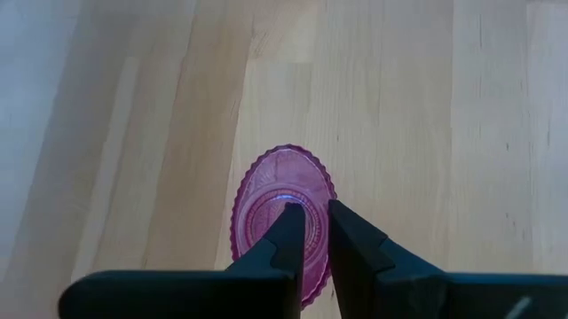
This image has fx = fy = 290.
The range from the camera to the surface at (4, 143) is 8 in.
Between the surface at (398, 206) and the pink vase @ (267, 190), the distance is 4 in.
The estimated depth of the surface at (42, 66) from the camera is 8 in.
